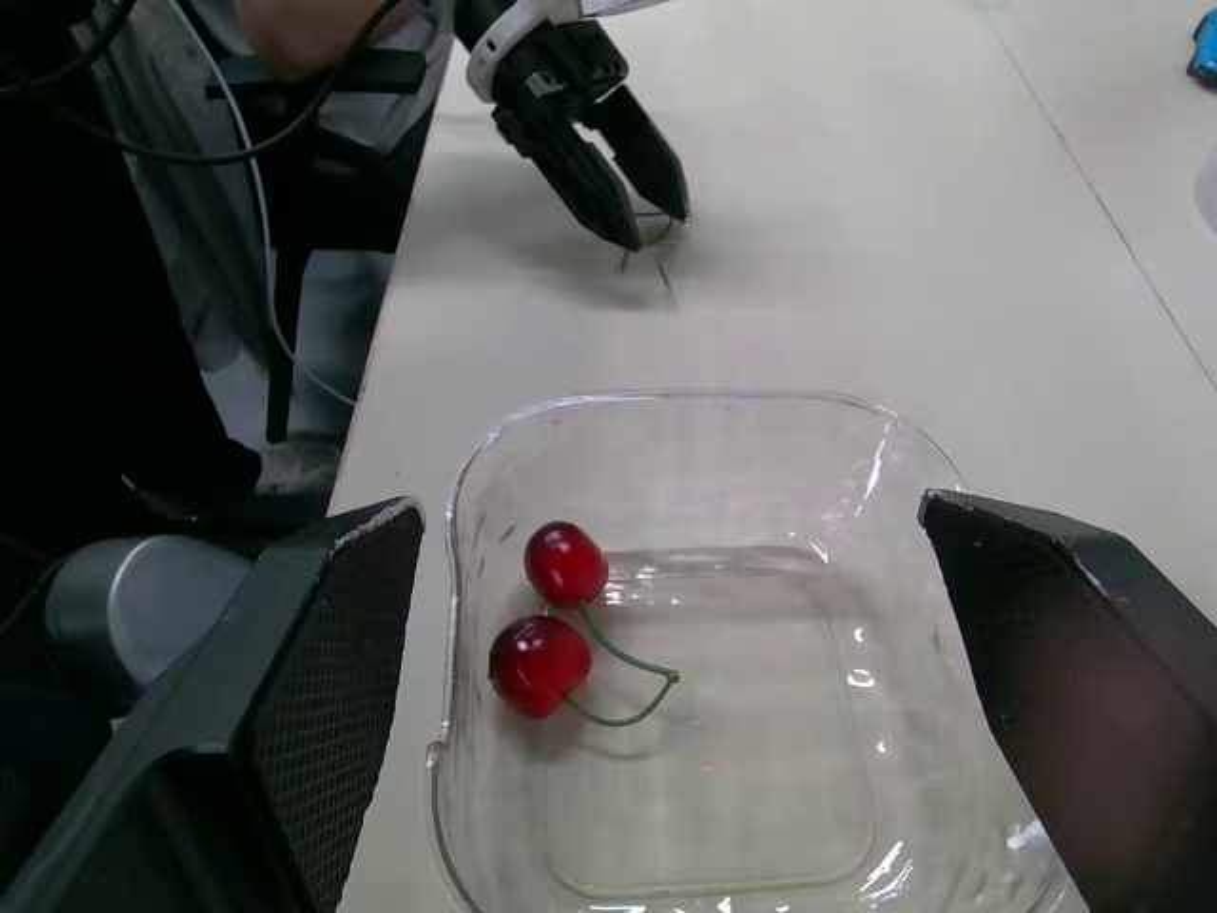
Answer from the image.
1. How far into the scene is the red cherry at (x=539, y=655), counting from the camera, in centimeters? A rough figure will do. Leave out the unit.
24
2. The red cherry at (x=539, y=655) — how wide is it in reality, in centimeters? A rough figure will do. Leave out the unit.
3
